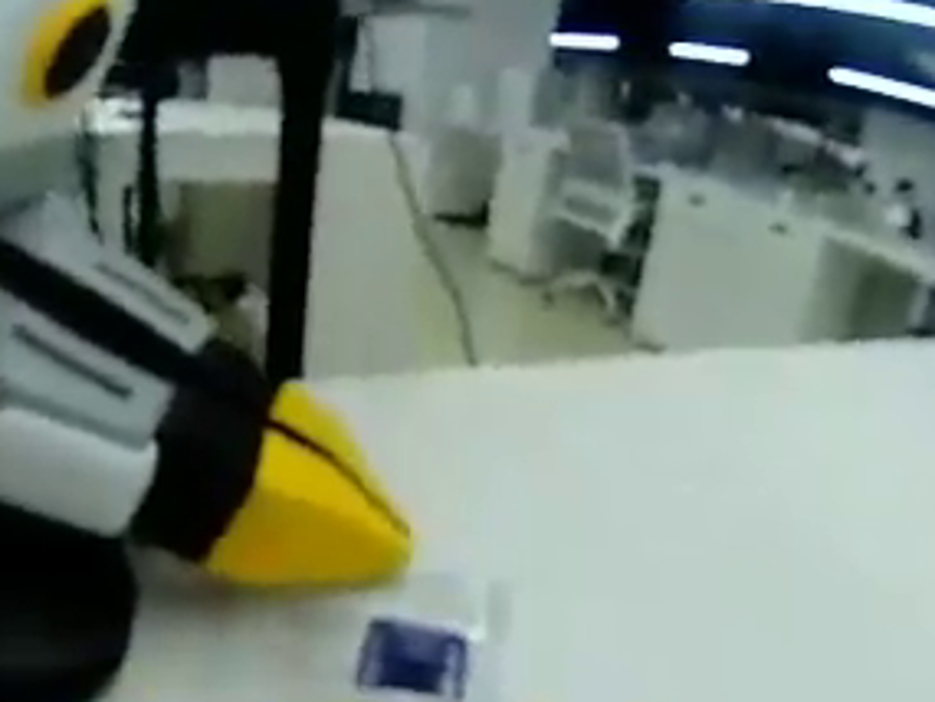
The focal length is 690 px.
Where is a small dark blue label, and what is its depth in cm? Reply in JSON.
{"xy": [408, 657], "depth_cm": 15.6}
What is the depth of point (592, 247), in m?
3.253
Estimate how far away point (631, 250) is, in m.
2.903
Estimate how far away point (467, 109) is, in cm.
393.7
